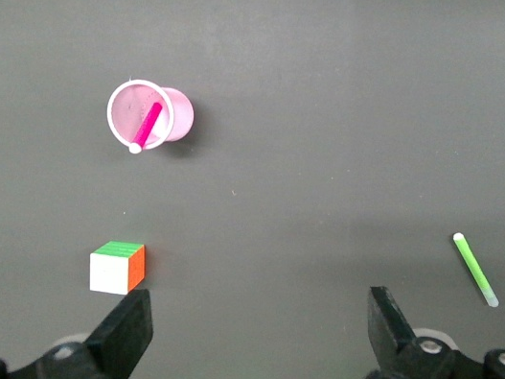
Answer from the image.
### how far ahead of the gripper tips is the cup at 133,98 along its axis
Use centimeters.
About 37.0 centimeters

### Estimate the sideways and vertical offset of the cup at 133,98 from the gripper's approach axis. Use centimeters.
20.3 centimeters to the left, then 13.4 centimeters up

